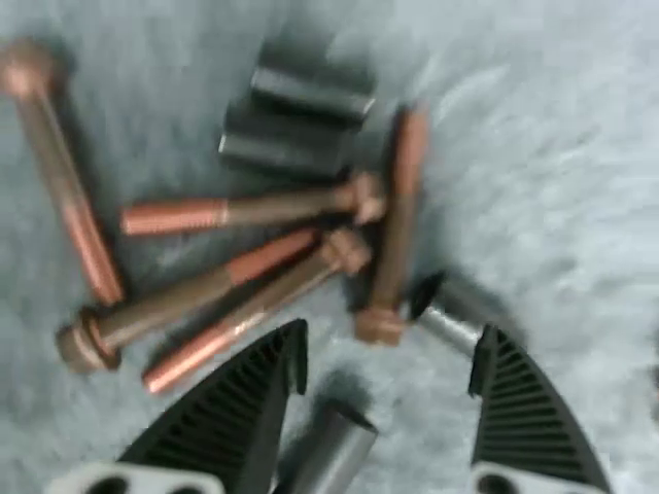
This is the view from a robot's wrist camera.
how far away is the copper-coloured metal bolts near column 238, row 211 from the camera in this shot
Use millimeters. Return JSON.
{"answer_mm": 134}

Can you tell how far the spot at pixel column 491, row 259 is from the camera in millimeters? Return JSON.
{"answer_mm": 151}

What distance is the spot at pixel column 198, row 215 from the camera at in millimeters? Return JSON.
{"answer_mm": 132}

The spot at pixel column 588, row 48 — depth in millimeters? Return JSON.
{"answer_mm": 160}

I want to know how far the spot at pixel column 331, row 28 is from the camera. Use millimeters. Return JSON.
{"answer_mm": 145}

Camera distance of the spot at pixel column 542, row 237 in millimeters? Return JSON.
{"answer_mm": 154}

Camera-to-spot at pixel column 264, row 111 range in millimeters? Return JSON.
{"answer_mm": 140}

